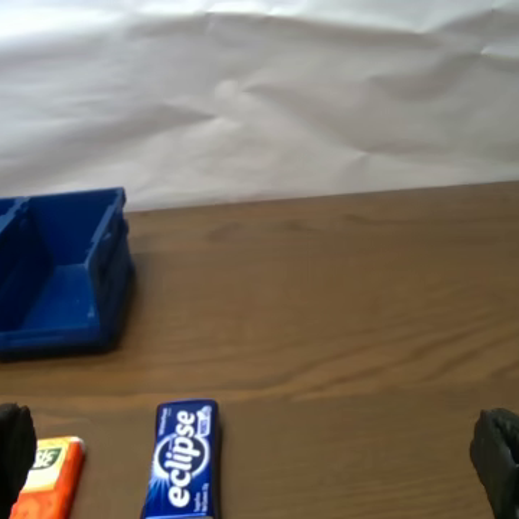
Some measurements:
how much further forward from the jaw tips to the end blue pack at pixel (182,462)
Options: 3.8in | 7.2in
3.8in
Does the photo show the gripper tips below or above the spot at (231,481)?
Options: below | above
above
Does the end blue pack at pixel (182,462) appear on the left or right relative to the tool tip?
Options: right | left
left
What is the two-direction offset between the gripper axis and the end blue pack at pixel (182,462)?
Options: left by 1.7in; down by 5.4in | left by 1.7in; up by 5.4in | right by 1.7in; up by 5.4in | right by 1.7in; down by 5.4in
left by 1.7in; down by 5.4in
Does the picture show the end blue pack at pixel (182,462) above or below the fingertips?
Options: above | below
below
